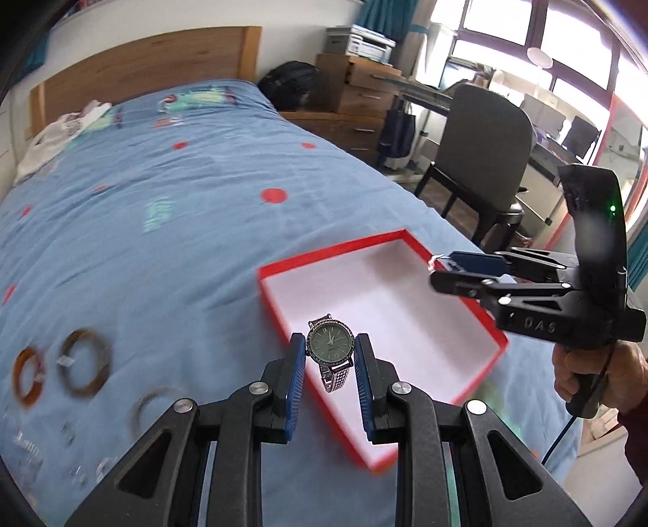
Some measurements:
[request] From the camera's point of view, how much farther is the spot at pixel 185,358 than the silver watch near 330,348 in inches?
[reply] 2.9 in
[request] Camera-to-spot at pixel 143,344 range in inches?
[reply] 7.3 in
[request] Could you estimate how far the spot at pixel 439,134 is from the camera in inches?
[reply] 57.2 in
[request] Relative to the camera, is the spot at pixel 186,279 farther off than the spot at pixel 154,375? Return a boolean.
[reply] True
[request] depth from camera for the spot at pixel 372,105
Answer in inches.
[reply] 55.6 in
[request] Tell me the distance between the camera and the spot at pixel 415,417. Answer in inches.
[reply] 2.5 in
